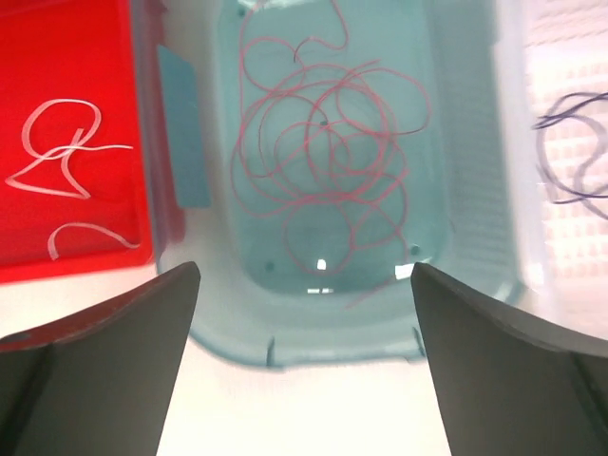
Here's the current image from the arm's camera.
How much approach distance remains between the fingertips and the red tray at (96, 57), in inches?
around 11 inches

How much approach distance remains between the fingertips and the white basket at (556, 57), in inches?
around 9 inches

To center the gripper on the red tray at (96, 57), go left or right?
left

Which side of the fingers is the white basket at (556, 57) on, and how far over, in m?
right: 0.21 metres

